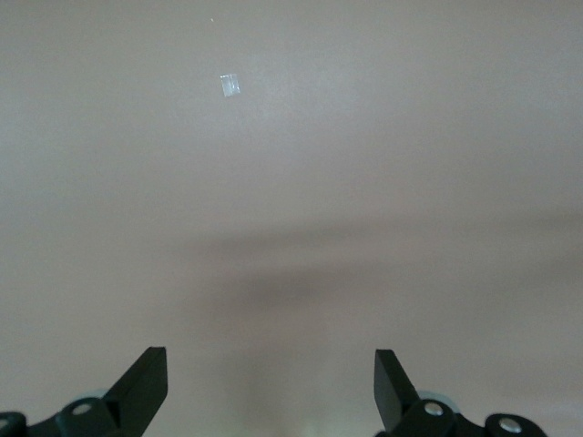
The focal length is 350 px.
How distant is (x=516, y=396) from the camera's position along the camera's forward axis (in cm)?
65.2

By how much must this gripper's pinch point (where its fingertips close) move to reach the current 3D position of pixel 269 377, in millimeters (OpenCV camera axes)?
(-35, 218, 472)

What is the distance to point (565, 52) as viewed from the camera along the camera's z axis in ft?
1.691

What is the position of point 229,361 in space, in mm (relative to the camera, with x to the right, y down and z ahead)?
(-117, 249, 629)

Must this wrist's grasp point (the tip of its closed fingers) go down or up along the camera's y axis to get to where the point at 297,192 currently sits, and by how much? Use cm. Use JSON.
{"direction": "up", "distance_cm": 11.0}

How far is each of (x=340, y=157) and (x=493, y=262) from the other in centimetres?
31.6

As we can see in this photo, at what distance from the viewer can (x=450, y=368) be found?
25.02 inches

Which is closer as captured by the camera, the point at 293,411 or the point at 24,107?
the point at 24,107

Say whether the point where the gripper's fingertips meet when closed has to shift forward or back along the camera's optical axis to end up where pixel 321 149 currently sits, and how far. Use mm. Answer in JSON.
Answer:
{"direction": "forward", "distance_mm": 381}

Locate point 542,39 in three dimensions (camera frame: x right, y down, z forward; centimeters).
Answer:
(36.2, -26.7, 51.1)

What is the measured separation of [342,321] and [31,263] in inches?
20.96

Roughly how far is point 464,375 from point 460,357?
0.039 metres

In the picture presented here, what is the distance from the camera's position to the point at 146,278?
591mm

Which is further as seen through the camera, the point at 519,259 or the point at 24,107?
the point at 519,259

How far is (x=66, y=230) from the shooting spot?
571 mm

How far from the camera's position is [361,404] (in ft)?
2.144

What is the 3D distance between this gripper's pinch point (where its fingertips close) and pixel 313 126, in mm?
429

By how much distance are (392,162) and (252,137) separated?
0.220 m

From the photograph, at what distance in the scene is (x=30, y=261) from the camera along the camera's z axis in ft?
1.911

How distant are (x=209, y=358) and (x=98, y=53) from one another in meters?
0.520

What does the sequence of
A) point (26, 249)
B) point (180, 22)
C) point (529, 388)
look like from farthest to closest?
point (529, 388) → point (26, 249) → point (180, 22)

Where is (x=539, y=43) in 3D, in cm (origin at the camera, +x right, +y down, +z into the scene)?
(35.9, -26.2, 51.2)

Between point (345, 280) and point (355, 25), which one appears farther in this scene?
point (345, 280)

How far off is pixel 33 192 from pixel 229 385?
0.463m

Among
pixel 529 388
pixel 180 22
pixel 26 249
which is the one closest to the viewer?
pixel 180 22

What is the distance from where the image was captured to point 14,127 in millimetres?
533

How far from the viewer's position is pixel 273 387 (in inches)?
25.29
